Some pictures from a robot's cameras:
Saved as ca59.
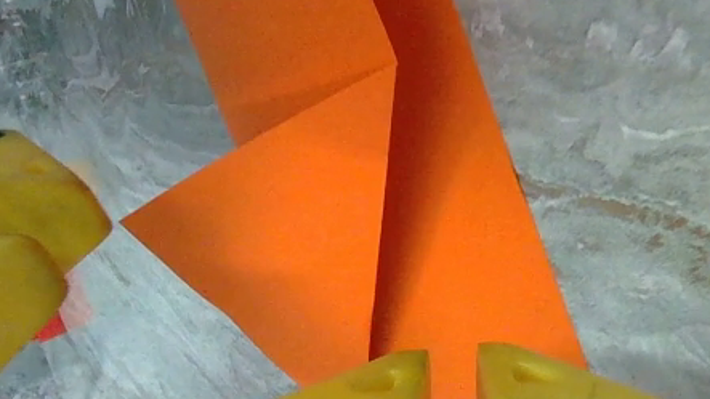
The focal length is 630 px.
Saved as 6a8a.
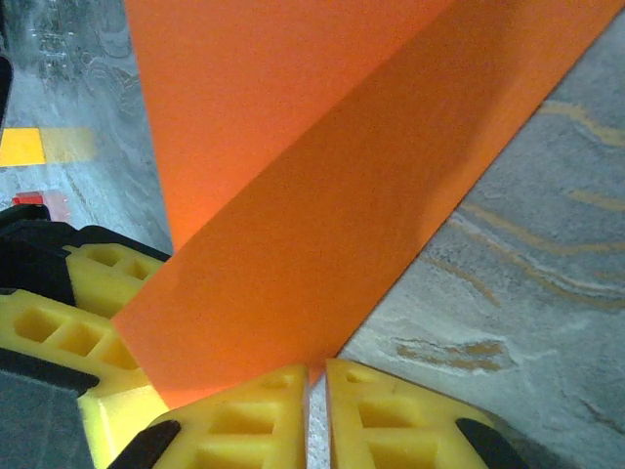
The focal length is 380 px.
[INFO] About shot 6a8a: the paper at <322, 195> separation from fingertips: 0.045 m.
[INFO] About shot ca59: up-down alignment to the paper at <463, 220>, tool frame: Up 0.003 m.
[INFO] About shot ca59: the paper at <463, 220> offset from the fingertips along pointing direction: 0.039 m.
